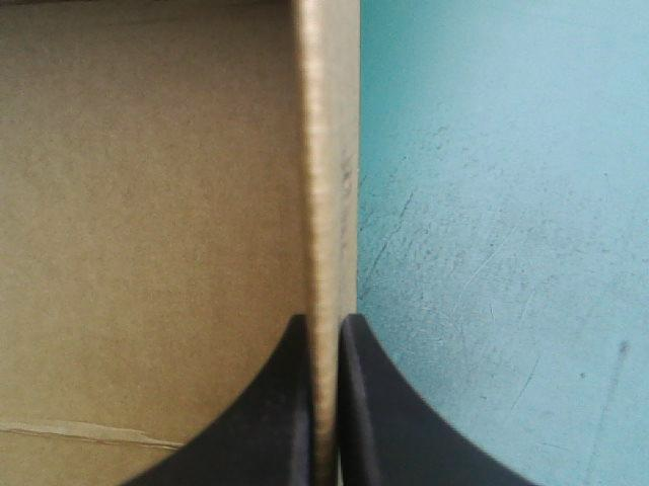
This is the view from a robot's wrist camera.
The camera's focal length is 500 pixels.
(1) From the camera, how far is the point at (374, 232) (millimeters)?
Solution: 443 mm
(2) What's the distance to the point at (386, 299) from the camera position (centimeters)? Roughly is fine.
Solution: 42 cm
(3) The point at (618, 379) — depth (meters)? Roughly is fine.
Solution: 0.37 m
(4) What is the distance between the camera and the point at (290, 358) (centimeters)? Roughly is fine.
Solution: 10 cm
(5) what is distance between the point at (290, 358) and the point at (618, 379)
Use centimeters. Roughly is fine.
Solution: 36 cm
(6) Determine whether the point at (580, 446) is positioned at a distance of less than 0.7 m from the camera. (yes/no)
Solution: Yes
